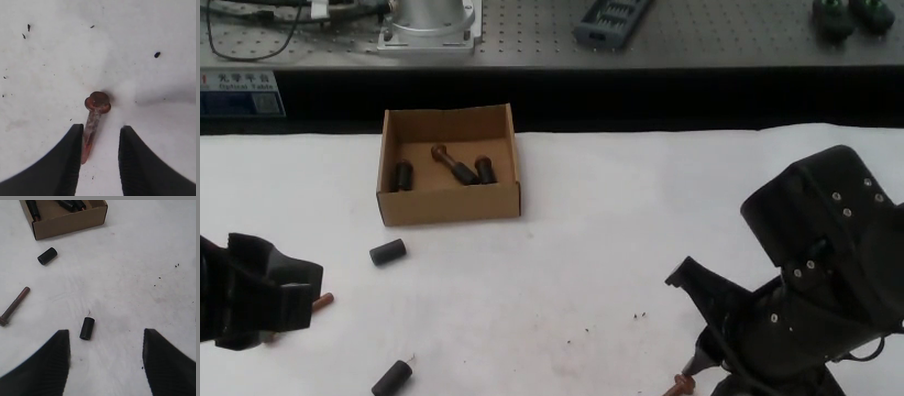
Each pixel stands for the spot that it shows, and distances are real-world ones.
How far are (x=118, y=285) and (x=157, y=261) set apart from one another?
0.350 ft

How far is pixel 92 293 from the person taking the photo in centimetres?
36.2

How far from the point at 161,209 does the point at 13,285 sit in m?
0.377

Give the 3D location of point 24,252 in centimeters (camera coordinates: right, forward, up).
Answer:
(-13.6, 37.5, 8.3)

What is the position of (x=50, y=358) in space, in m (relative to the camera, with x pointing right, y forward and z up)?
(-0.020, 0.086, -0.025)

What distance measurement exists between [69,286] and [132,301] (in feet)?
0.384

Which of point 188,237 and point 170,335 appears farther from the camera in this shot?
point 188,237

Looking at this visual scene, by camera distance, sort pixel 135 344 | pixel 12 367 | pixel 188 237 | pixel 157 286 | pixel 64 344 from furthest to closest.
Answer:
pixel 188 237 → pixel 157 286 → pixel 135 344 → pixel 12 367 → pixel 64 344

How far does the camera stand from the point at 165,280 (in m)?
0.396

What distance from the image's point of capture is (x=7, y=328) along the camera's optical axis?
1.046ft

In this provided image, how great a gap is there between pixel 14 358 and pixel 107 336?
143 mm

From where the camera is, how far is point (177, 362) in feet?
0.265

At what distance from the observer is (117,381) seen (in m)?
0.310

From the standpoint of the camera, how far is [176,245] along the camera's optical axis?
437 millimetres

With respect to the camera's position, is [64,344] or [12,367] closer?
[64,344]

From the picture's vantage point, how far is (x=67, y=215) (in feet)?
1.193

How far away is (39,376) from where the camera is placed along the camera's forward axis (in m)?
0.073

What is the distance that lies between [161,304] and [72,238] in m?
0.217

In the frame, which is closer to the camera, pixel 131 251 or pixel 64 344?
pixel 64 344

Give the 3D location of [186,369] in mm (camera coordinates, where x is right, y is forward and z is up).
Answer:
(33, 75, -26)

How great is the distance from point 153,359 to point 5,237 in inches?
14.82

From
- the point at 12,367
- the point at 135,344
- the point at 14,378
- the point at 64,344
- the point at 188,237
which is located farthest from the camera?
the point at 188,237

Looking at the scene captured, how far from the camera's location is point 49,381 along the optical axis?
0.276ft
